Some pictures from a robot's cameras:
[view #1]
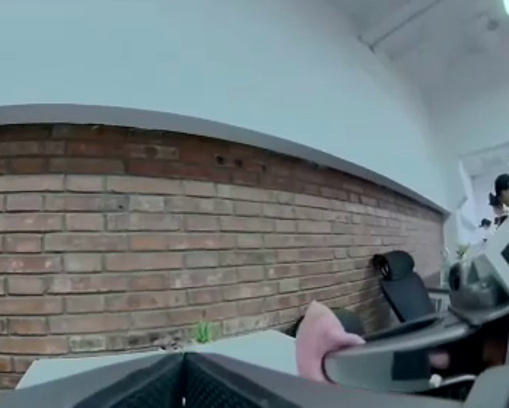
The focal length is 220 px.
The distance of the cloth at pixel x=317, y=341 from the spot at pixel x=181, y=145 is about 0.70 m.
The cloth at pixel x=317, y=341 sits 0.15 m from the camera.
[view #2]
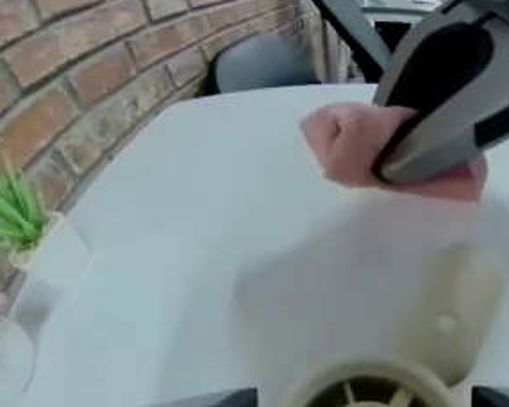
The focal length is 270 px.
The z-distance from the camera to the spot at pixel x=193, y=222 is 0.23 m.
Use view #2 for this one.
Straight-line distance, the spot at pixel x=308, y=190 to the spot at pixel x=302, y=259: 0.07 m.
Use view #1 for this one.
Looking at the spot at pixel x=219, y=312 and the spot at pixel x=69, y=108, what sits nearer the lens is the spot at pixel x=69, y=108.
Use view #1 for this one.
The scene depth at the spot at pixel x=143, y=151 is 0.63 m.
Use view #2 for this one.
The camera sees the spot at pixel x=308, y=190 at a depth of 0.21 m.
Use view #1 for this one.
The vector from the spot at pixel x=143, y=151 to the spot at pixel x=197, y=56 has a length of 0.38 m.
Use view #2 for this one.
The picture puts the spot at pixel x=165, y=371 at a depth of 0.14 m.
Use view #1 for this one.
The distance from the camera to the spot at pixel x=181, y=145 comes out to 0.71 m.
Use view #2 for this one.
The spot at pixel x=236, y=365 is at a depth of 0.13 m.
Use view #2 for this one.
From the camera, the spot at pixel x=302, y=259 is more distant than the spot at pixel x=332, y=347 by 0.05 m.
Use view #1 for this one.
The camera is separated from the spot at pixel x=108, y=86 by 0.48 m.
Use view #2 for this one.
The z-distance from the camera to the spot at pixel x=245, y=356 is 0.13 m.
